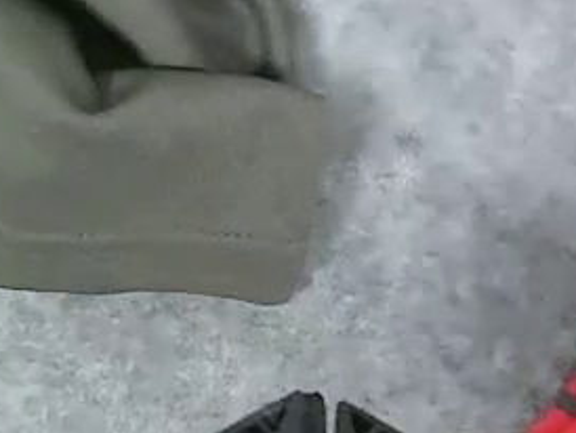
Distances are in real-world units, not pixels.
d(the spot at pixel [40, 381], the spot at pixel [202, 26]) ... 3.5 in
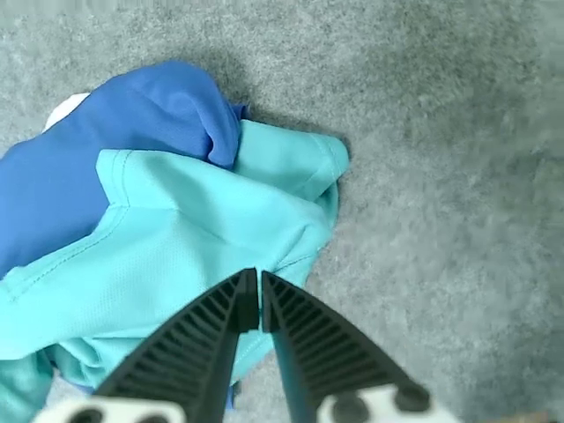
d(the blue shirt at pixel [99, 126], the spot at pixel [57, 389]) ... 9.0 in
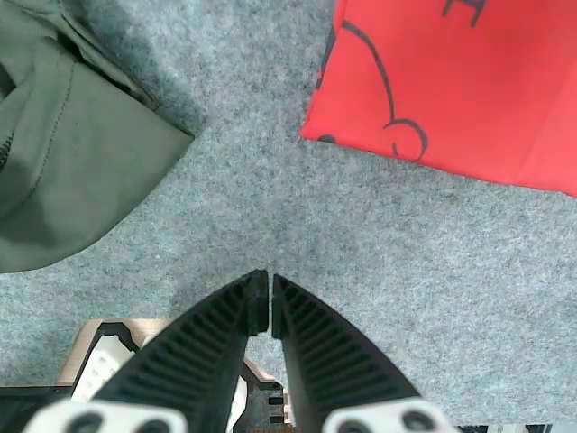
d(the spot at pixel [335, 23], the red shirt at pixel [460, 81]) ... 2.4 in
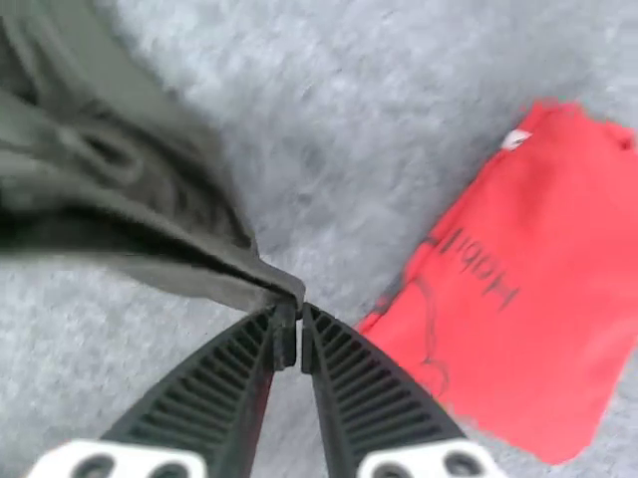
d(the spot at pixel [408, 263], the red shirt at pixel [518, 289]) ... 2.6 in
